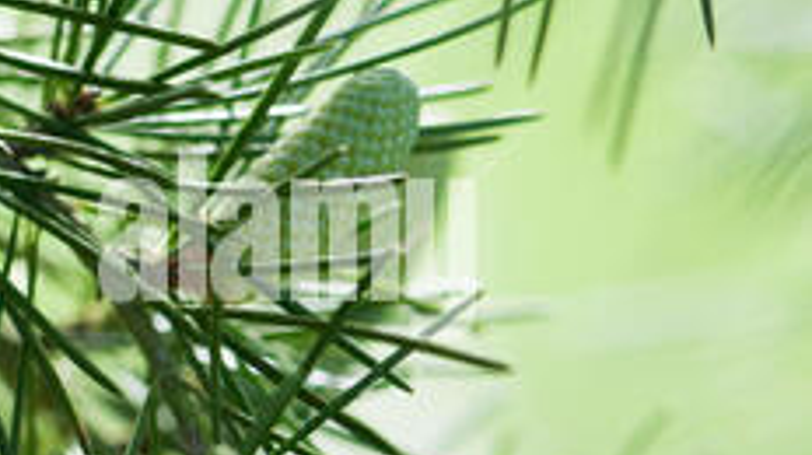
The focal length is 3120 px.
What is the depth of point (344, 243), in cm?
36.3
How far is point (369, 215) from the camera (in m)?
0.359
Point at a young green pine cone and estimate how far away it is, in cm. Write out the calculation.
Location: (348, 134)
Edges: (257, 180), (418, 99)
Size in the image = √((418 - 257)² + (180 - 99)²) = 180 px
Real size ≈ 2.1 cm
Depth = focal length × real size / size in the image = 3120 × 2.1 / 180 = 36.4 cm
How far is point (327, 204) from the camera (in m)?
0.359
